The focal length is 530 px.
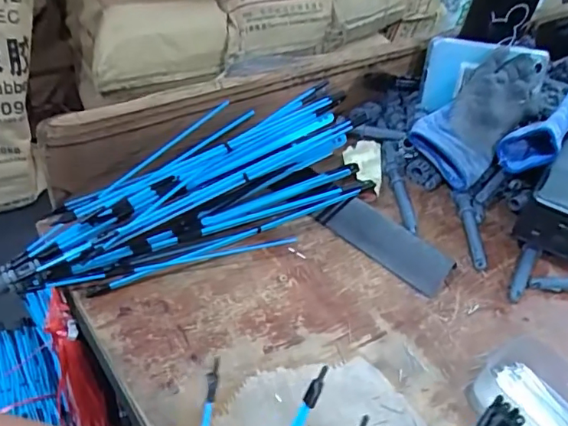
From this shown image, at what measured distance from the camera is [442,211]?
533 mm

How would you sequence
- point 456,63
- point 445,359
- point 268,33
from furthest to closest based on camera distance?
point 268,33, point 456,63, point 445,359

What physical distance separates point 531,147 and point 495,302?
162 millimetres

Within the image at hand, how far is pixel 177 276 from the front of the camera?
420 millimetres

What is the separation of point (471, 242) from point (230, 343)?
24.7 cm

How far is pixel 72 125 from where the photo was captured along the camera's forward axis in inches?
16.16

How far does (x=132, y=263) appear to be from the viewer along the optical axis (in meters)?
0.406

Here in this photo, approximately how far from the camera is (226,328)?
38.7cm

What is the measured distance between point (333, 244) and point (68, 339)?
0.867 ft

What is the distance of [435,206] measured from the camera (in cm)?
53.6

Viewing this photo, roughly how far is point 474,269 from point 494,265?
2.2 centimetres

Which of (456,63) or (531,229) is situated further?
(456,63)

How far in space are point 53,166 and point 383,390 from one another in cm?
31.4

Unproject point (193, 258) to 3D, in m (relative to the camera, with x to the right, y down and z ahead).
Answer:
(-0.074, 0.037, 0.422)

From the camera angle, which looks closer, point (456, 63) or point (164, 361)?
point (164, 361)

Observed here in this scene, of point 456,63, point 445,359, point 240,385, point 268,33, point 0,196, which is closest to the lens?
point 240,385

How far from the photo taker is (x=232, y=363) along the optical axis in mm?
366

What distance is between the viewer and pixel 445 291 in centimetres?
45.0

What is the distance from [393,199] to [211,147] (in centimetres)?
20.3

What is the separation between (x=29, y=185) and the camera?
1576 millimetres

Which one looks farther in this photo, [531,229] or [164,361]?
[531,229]

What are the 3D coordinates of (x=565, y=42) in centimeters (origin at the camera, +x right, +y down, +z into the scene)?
(54.3, -32.8, 106.5)

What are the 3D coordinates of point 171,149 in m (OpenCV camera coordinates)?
(-0.092, -0.051, 0.429)
